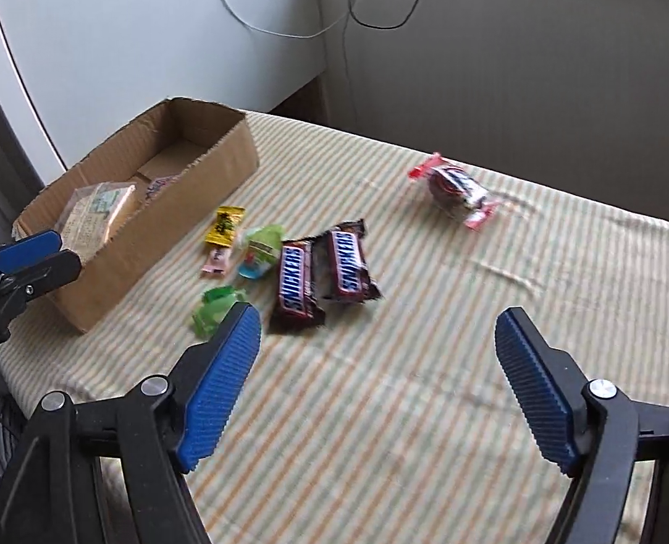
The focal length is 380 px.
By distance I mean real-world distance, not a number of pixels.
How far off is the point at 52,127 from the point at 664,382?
0.686 meters

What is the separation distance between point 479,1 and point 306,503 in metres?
0.722

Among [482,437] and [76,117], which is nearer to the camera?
[482,437]

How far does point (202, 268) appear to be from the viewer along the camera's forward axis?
316mm

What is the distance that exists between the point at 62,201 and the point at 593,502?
48.6 cm

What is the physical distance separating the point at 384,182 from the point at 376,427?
22.5 cm

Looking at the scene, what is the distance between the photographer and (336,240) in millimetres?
295

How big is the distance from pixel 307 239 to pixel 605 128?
23.72 inches

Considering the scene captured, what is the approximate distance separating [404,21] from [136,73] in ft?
1.636

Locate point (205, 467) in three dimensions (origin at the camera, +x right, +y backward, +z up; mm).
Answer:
(-86, -217, -130)

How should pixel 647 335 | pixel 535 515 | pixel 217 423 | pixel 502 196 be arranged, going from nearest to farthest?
pixel 217 423
pixel 535 515
pixel 647 335
pixel 502 196

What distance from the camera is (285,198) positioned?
1.175ft

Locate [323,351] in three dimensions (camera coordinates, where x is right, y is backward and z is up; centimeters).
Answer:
(-0.8, -26.0, -5.5)

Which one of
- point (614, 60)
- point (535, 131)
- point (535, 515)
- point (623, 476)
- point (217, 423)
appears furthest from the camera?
point (535, 131)

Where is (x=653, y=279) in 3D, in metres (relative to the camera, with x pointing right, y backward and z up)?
(0.262, -0.236, -0.019)

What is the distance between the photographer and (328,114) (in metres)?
0.909

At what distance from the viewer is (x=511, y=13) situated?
1.584 feet

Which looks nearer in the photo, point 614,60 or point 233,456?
point 233,456

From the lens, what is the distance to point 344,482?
0.666 feet

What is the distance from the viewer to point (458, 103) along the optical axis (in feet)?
2.227

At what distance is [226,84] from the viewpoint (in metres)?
0.599

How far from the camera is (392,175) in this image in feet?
1.169

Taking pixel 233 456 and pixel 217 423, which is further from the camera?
pixel 233 456
